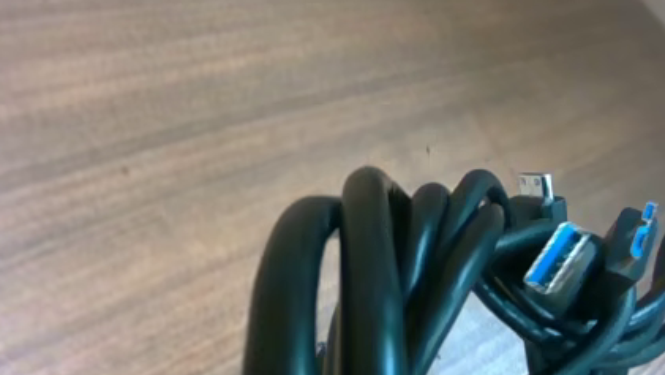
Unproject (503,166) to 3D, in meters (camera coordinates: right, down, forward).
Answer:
(0.163, -0.020, 0.478)

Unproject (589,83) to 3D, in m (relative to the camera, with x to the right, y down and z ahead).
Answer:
(0.312, -0.126, 0.599)

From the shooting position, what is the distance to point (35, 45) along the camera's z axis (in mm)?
382

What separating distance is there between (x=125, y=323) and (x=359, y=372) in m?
0.28

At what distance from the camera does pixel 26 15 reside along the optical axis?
1.287 ft

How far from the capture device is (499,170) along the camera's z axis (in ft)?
1.55

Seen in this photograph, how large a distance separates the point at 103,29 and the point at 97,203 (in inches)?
5.98

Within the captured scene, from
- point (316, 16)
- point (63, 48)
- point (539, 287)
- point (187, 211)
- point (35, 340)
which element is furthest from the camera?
point (316, 16)

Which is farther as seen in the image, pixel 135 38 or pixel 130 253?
pixel 135 38

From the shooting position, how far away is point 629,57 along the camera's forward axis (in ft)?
2.17

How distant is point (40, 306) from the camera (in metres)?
0.30

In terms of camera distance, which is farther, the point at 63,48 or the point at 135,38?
the point at 135,38

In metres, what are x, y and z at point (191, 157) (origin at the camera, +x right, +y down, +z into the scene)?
(-0.101, -0.022, 0.378)

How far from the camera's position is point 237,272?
34.6 centimetres

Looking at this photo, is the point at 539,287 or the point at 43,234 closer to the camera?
the point at 539,287

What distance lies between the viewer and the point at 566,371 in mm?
123

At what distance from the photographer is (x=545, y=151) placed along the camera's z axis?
51.0cm

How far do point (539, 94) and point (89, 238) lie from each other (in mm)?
463

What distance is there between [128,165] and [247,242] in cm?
9.7

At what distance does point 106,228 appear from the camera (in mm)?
334

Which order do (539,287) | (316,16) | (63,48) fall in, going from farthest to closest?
(316,16) → (63,48) → (539,287)

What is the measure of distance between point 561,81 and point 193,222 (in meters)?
0.45

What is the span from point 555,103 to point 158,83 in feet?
1.35
